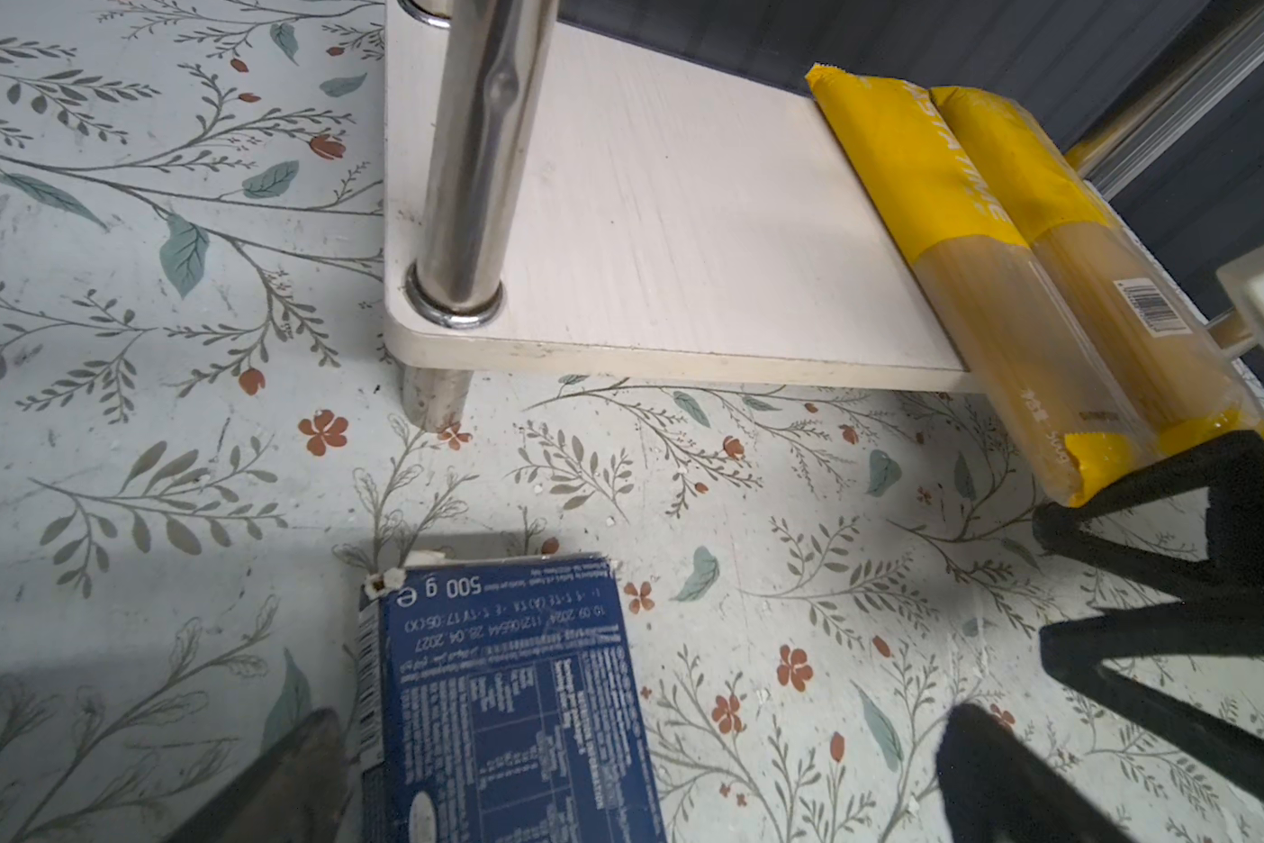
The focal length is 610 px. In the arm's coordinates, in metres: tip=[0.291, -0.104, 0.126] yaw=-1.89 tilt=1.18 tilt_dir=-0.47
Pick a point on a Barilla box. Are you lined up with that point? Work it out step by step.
Barilla box: at (512, 801)
Spot straight below the gripper: (528, 806)
Error right in the image ≈ -0.004 m
Error up in the image ≈ 0.001 m
Image right, in the arm's axes = (cos(yaw), sin(yaw)) = (cos(-1.89), sin(-1.89)) = (-0.314, -0.949)
Image up, in the arm's axes = (-sin(yaw), cos(yaw)) = (0.949, -0.314)
Move = error right · image right + error up · image up = -0.004 · (-0.314, -0.949) + 0.001 · (0.949, -0.314) = (0.002, 0.003) m
New position = tip + move = (0.291, -0.104) + (0.002, 0.003) = (0.293, -0.101) m
Length of the move = √(0.002² + 0.003²) = 0.004 m
Lined up (within 0.02 m)? 0.004 < 0.02, so yes
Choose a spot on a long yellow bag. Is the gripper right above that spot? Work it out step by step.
Long yellow bag: at (1070, 421)
Spot straight below the gripper: (528, 806)
Error right in the image ≈ 0.194 m
Error up in the image ≈ 0.125 m
Image right, in the arm's axes = (cos(yaw), sin(yaw)) = (cos(-1.89), sin(-1.89)) = (-0.314, -0.949)
Image up, in the arm's axes = (-sin(yaw), cos(yaw)) = (0.949, -0.314)
Move = error right · image right + error up · image up = 0.194 · (-0.314, -0.949) + 0.125 · (0.949, -0.314) = (0.058, -0.223) m
New position = tip + move = (0.291, -0.104) + (0.058, -0.223) = (0.349, -0.327) m
Length of the move = √(0.058² + (-0.223)²) = 0.230 m
Lined up (within 0.02 m)? 0.230 ≥ 0.02, so no
